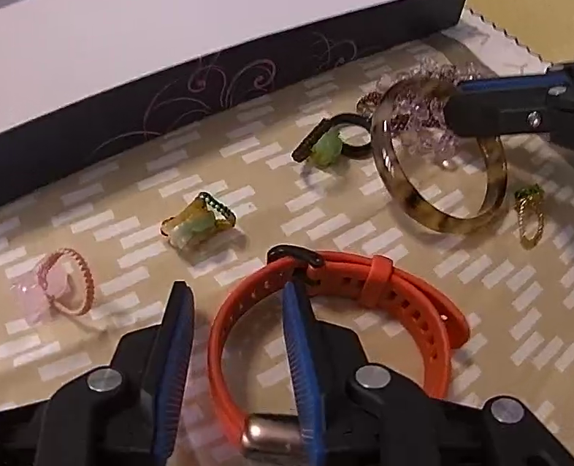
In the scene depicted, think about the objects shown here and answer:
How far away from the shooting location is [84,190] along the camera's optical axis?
15.5 centimetres

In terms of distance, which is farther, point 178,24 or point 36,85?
point 178,24

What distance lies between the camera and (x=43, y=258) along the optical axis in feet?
0.45

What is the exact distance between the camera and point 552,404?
0.406 feet

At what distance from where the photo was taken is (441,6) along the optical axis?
0.22 m

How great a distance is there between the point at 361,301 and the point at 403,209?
3.9cm

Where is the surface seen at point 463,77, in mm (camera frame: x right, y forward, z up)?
(92, 209, 77)

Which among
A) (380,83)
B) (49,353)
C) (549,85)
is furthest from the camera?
(380,83)

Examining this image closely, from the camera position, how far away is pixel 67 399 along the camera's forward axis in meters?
0.07

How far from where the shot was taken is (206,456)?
0.11m

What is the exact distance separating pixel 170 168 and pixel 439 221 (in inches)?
3.96

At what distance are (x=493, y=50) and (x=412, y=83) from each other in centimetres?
9.4

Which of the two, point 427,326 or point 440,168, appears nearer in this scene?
point 427,326

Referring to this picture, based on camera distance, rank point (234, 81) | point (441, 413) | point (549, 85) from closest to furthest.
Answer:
point (441, 413), point (549, 85), point (234, 81)

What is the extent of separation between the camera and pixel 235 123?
181mm

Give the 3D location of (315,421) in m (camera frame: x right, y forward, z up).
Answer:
(0.006, 0.072, -0.032)

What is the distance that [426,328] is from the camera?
0.13 m

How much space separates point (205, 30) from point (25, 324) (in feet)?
0.56

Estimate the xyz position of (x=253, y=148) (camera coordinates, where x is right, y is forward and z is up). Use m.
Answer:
(-0.013, 0.173, 0.033)

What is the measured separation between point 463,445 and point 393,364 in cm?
6.4

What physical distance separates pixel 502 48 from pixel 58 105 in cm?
25.2

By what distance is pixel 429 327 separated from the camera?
12.8cm

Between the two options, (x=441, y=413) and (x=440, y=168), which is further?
(x=440, y=168)
